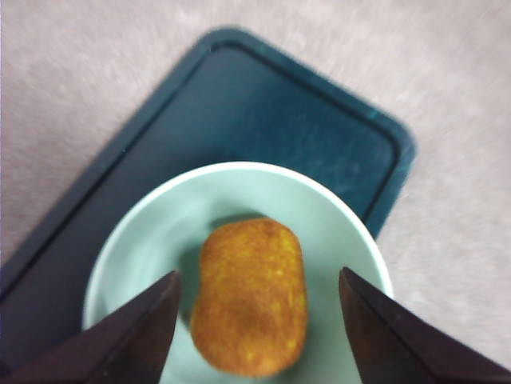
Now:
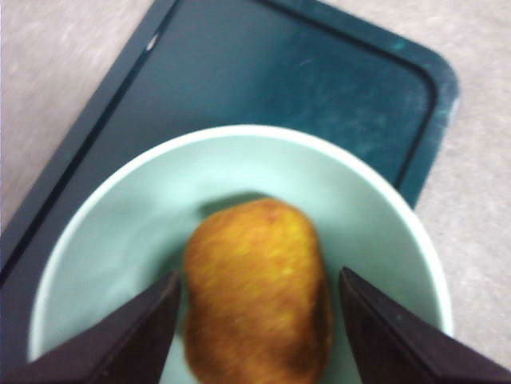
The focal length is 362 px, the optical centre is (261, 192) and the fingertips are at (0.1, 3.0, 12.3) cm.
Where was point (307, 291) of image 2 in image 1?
[293, 289]
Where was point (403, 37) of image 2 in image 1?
[377, 107]
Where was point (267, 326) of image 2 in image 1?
[261, 312]
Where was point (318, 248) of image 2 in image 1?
[302, 258]
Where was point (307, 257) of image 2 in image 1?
[294, 264]
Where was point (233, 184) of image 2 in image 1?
[238, 205]
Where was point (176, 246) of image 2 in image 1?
[191, 245]
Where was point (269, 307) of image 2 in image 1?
[263, 298]
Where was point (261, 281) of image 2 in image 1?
[259, 278]
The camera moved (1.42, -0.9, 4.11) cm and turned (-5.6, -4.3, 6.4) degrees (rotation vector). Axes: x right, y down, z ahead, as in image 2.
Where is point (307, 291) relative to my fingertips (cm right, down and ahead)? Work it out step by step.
In image 1: (293, 289)
Lens distortion: small
Corrected for the turn = (293, 289) rotated by (5.6, 4.3, -6.4) degrees = (328, 247)
Shift in y = 247 - 291 = -44 px
Pixels from centre = 247 - 192 = 55 px
Depth = (focal length * move down - pixels from centre * move ahead) / shift = (362 * (-0.9) - 55 * 4.11) / (-44) = (-325.8 - 226.05) / (-44) = -551.85 / (-44) = 12.5 cm
Right of the camera = (x - centre x) * depth / focal length = (307 - 261) * 12.5 / 362 = 1.6 cm
Down from the camera = (y - centre y) * depth / focal length = (291 - 192) * 12.5 / 362 = 3.4 cm
From the fingertips = (right, down, depth) - fingertips = (1.6, 3.4, 12.5) - (0.1, 3.0, 12.3) = (1.5, 0.4, 0.2) cm
Would the fingertips close on that exact spot? yes
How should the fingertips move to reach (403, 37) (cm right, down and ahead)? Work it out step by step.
In image 1: (377, 107)
Lens distortion: small
Corrected for the turn = (377, 107) rotated by (5.6, 4.3, -6.4) degrees = (399, 51)
Shift in y = 51 - 37 = 14 px
Pixels from centre = 51 - 192 = -141 px
Depth = (focal length * move down - pixels from centre * move ahead) / shift = (362 * (-0.9) - (-141) * 4.11) / 14 = (-325.8 - (-579.51)) / 14 = 253.71 / 14 = 18.1 cm
Right of the camera = (x - centre x) * depth / focal length = (403 - 261) * 18.1 / 362 = 7.1 cm
Down from the camera = (y - centre y) * depth / focal length = (37 - 192) * 18.1 / 362 = -7.8 cm
From the fingertips = (right, down, depth) - fingertips = (7.1, -7.8, 18.1) - (0.1, 3.0, 12.3) = (7.0, -10.8, 5.8) cm
Would the fingertips close on that exact spot? no
